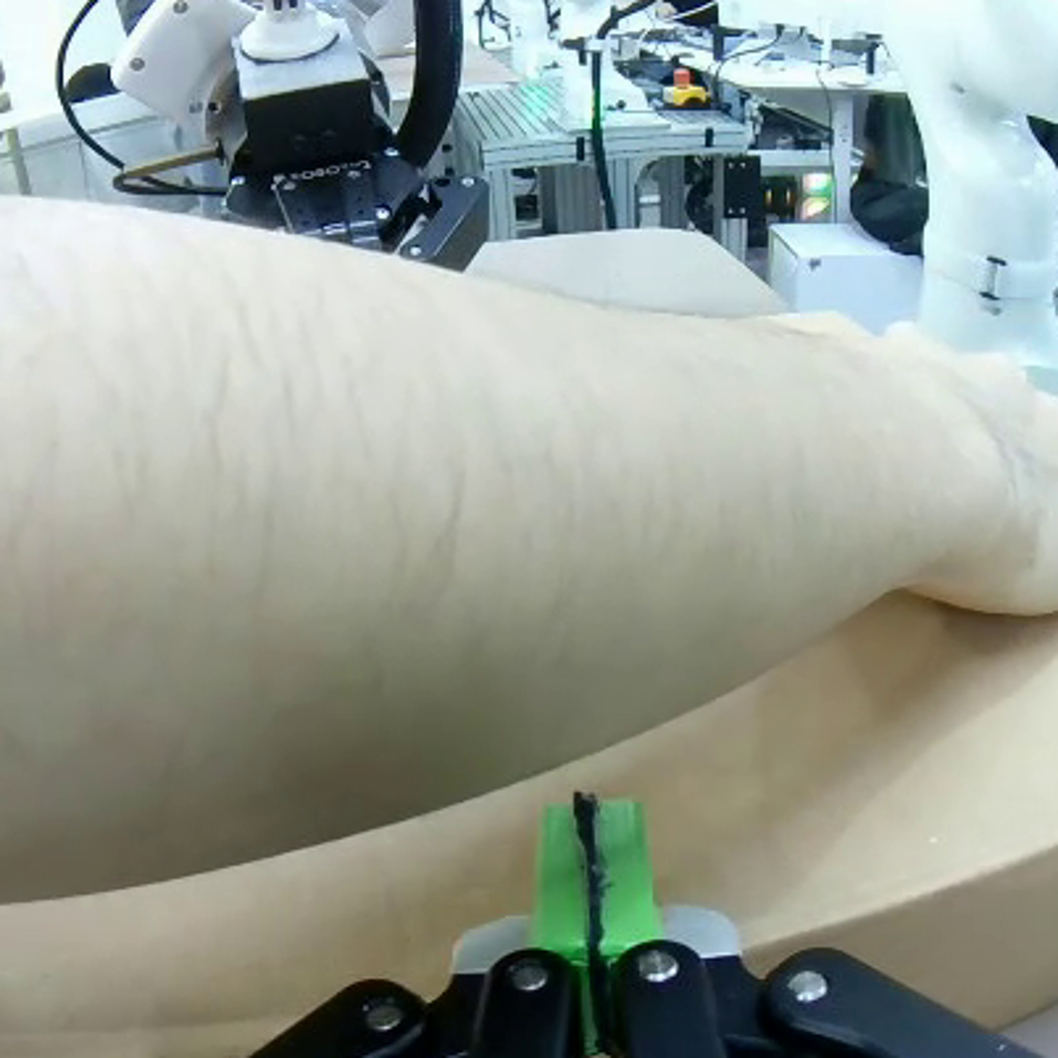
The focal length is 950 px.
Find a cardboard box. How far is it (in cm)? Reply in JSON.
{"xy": [969, 801], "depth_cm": 17.3}
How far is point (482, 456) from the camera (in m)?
0.11
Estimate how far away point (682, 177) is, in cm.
223.3
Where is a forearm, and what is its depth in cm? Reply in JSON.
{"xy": [117, 546], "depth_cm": 8.8}
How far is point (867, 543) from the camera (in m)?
0.15
